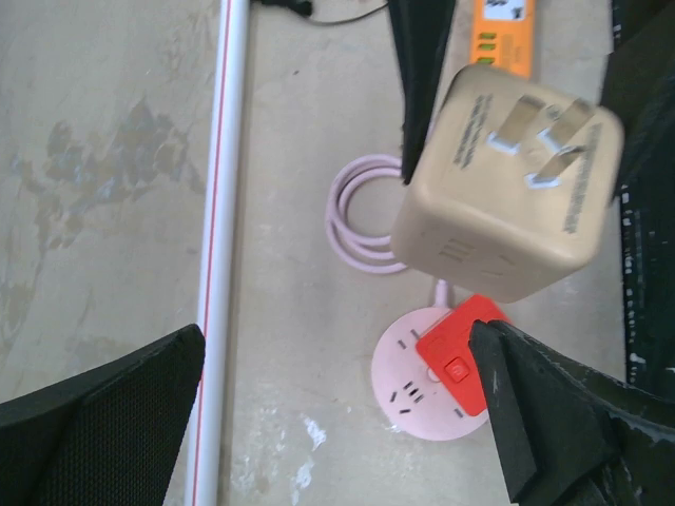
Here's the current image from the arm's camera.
- Someone sees this photo directly on a screen. Which half, right or left, should they look at to find the beige square plug block at pixel <499, 224>?
- Right.
- Suppose a laser rangefinder on the camera measures both. Which reflection returns sooner, the round pink socket at pixel <421, 408> or the beige square plug block at pixel <499, 224>?
- The beige square plug block.
- If this image were displayed mirrored, would the beige square plug block at pixel <499, 224> show up on the left or right half?
- Left.
